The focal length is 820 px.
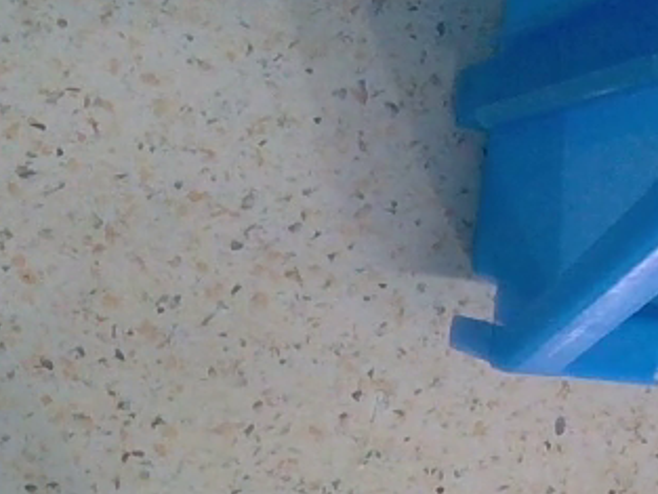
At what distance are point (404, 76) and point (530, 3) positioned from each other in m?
0.038

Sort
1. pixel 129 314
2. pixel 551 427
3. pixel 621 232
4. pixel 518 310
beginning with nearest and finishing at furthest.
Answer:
pixel 621 232, pixel 518 310, pixel 129 314, pixel 551 427

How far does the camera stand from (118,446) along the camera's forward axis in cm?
20.9

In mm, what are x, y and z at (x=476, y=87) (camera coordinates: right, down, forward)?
(38, -41, 210)

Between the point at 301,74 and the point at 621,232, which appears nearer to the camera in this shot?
the point at 621,232

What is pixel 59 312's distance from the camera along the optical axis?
205 mm

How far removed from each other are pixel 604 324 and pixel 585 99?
0.043 m

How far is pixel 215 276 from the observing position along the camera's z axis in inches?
8.42

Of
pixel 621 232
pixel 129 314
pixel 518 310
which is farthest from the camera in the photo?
pixel 129 314

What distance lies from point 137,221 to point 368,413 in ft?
0.262

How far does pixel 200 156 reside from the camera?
0.696 feet

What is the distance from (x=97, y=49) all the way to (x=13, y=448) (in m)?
0.100

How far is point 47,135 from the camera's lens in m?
0.203

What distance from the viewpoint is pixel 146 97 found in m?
0.208

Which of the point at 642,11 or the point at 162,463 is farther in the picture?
the point at 162,463

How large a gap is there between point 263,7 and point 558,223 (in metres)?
0.095

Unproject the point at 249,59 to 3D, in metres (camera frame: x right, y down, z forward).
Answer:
(-0.020, -0.048, 0.214)

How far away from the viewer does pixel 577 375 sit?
7.01 inches

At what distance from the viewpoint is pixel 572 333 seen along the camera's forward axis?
15.7cm

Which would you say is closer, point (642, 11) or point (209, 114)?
point (642, 11)

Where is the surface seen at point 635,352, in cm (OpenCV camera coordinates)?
(7.0, 2.4, 18.0)

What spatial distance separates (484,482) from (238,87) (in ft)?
0.428

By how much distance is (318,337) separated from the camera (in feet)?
0.724
